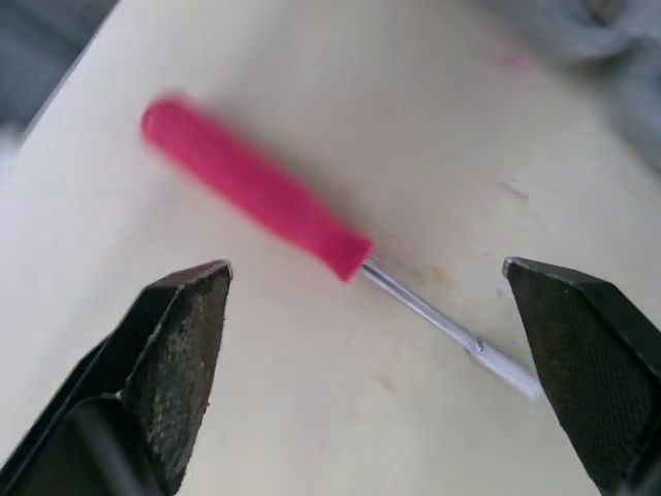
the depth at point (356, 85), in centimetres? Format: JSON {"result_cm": 14.4}
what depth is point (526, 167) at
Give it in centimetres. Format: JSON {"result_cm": 14.9}
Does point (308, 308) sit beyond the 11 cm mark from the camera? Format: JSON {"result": true}
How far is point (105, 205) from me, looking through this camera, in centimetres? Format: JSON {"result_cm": 13.9}
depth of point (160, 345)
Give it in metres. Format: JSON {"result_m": 0.063}
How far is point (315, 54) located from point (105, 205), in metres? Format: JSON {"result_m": 0.090}
